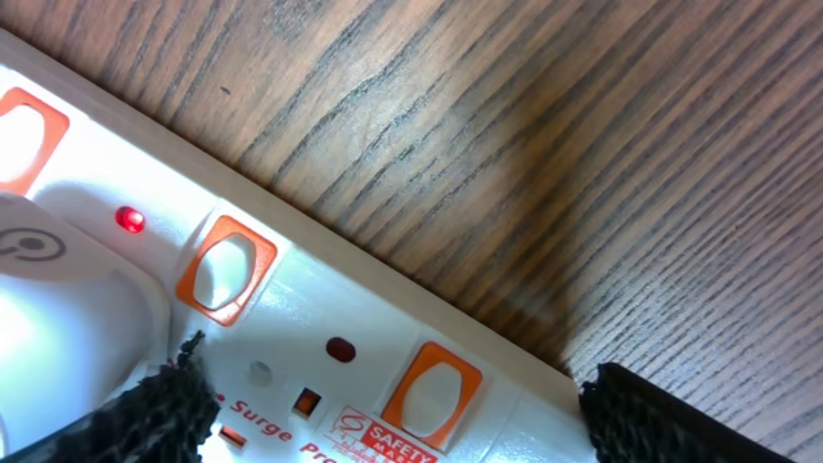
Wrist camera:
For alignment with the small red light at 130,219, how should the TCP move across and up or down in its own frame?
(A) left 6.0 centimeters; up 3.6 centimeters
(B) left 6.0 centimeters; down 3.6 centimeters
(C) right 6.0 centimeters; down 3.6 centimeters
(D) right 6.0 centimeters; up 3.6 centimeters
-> A
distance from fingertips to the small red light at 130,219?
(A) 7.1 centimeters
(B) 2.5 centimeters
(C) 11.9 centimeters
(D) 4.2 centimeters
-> A
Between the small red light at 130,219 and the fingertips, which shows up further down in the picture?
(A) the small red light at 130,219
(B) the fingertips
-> B
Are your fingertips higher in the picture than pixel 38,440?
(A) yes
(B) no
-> A
